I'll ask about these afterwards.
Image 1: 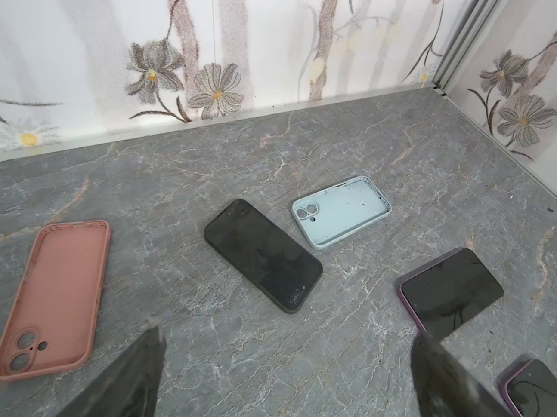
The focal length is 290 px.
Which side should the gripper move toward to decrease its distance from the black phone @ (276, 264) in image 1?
Left

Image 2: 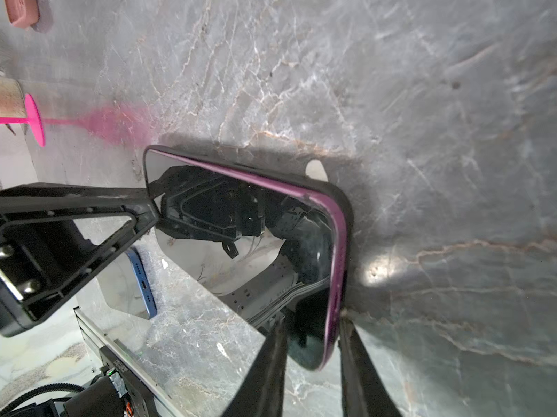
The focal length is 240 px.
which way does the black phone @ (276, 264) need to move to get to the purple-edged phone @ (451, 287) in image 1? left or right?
Right

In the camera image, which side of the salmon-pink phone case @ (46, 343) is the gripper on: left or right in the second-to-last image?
Right

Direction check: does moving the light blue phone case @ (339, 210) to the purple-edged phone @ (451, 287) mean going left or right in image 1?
Right

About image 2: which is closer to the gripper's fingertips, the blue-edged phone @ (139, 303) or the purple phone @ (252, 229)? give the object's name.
The purple phone

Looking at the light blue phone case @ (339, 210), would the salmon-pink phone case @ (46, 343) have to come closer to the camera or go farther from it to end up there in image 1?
Farther

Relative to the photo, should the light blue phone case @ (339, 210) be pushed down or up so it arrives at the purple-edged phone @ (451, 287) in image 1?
Down

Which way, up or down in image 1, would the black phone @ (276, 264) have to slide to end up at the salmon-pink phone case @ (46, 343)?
Down

